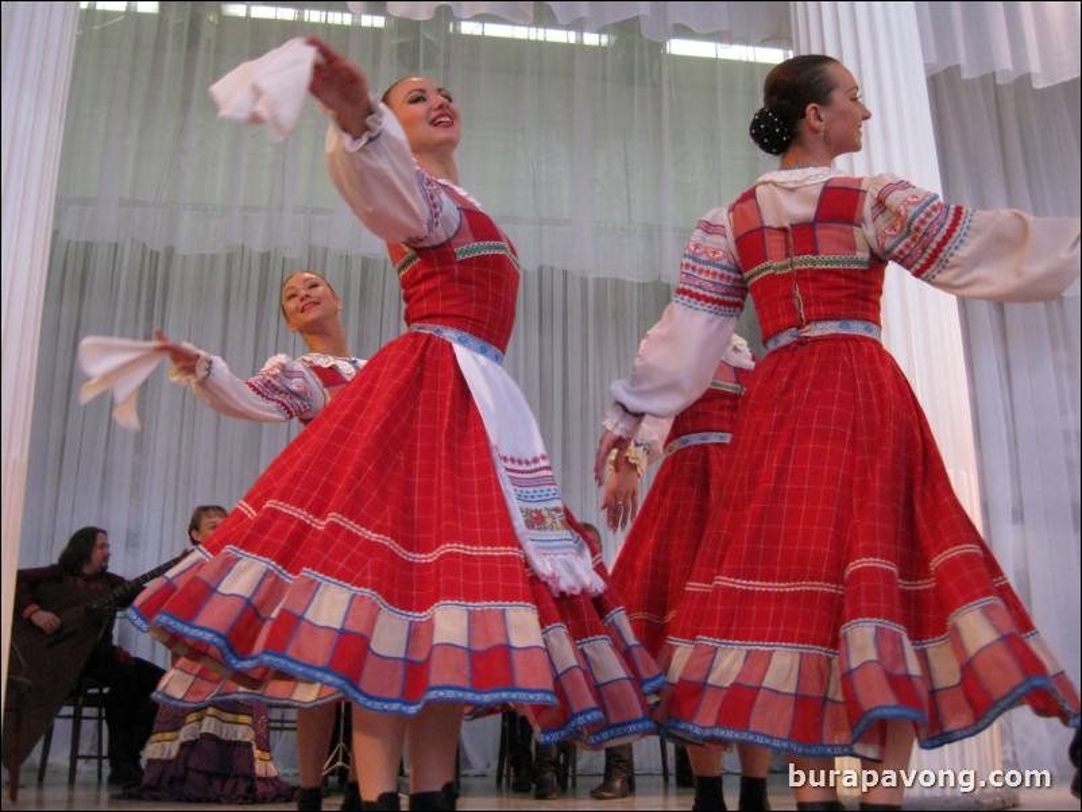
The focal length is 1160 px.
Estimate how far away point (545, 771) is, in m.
4.922
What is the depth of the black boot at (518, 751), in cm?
534.8
